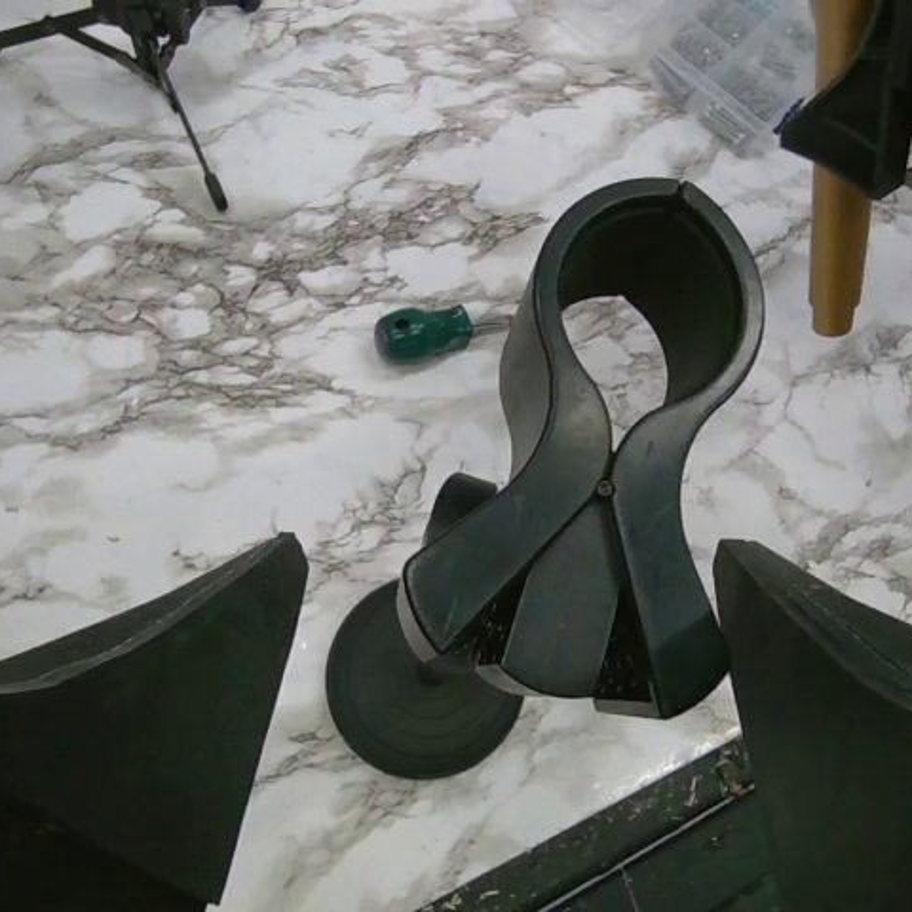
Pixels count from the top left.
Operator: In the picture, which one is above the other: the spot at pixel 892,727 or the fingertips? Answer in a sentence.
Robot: In the picture, the fingertips are above the spot at pixel 892,727.
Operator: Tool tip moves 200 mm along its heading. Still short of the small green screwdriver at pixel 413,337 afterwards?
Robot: Yes
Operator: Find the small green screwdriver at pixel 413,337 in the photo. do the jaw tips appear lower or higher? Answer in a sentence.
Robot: In the photo, the jaw tips appear lower than the small green screwdriver at pixel 413,337.
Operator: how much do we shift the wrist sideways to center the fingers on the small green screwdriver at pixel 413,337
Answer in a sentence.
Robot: Laterally, the small green screwdriver at pixel 413,337 lies away from the gripper tips by 75 mm to the left.
